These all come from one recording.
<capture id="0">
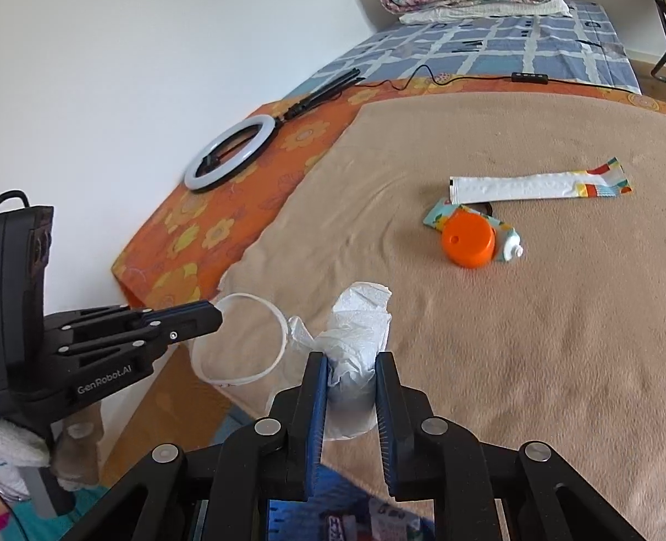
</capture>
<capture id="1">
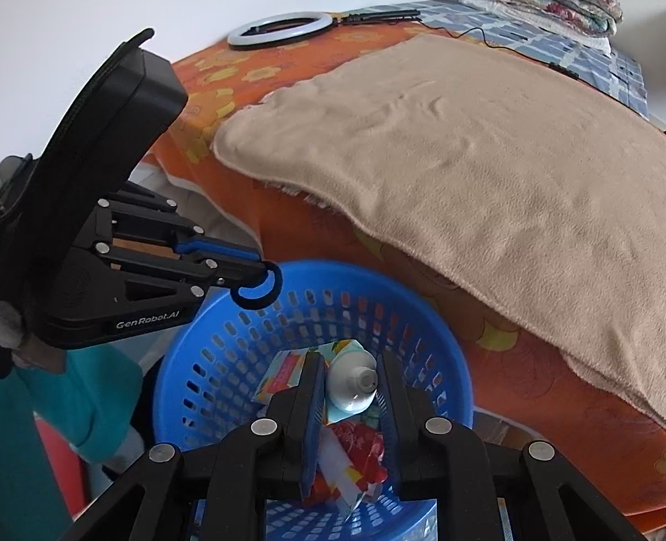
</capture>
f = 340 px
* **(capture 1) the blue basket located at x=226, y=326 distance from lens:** 0.302 meters.
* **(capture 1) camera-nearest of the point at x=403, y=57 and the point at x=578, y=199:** The point at x=578, y=199.
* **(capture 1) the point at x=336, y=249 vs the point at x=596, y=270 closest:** The point at x=596, y=270.
